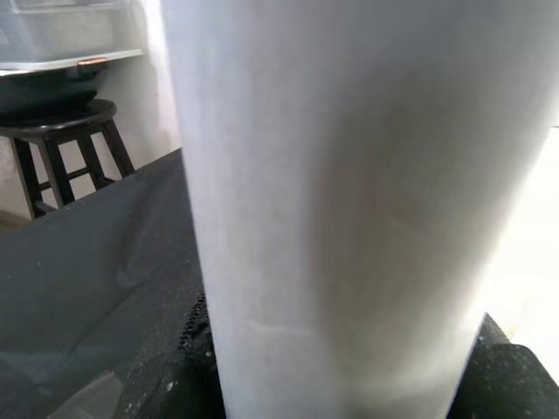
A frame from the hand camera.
**Please determine how far apart the surface at (334, 218) and the surface at (22, 293) are.**
0.314 m

**When you look at this photo, can you tell me which of the two, the surface at (126, 30) or the surface at (168, 175), is positioned farther away from the camera that took it?**
The surface at (126, 30)

**Check whether the distance from the camera to the surface at (500, 381) exceeds 0.03 m.**
Yep

